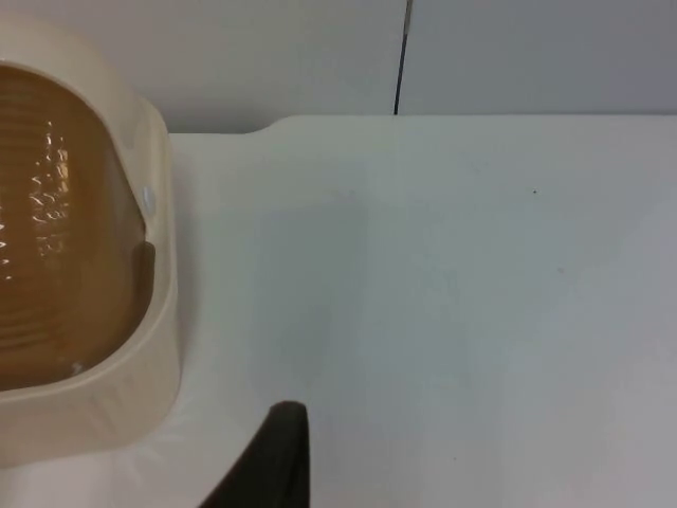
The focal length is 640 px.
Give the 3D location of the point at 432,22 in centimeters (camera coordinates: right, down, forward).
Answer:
(8.8, -23.1, 60.0)

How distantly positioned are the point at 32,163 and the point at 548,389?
39.6 cm

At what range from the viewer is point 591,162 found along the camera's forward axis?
0.66m

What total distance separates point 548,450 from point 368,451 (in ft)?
0.44

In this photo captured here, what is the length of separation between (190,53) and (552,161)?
37.5 cm

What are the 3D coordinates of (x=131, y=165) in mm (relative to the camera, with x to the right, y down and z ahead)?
(-124, -65, 392)

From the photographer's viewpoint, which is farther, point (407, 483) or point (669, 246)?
point (669, 246)

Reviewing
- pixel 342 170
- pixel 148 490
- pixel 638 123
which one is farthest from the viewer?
pixel 638 123

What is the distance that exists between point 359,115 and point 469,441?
37.2 centimetres

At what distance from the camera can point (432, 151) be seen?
667 mm

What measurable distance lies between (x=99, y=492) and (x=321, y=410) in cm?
16.5

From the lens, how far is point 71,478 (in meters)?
0.46

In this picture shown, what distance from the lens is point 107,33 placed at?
23.75 inches

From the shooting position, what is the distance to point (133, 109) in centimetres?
42.3

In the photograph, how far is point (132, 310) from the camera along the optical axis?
381 mm

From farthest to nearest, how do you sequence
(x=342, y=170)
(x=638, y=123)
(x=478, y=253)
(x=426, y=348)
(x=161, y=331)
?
(x=638, y=123)
(x=342, y=170)
(x=478, y=253)
(x=426, y=348)
(x=161, y=331)

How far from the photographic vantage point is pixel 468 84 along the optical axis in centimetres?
66.4

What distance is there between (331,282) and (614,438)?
0.834ft

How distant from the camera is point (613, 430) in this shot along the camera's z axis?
1.613 ft

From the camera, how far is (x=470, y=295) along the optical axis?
561 millimetres

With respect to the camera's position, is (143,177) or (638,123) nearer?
(143,177)

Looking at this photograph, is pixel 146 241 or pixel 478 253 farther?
pixel 478 253

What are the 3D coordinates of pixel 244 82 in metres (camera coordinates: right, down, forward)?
(-0.093, -0.192, 0.654)
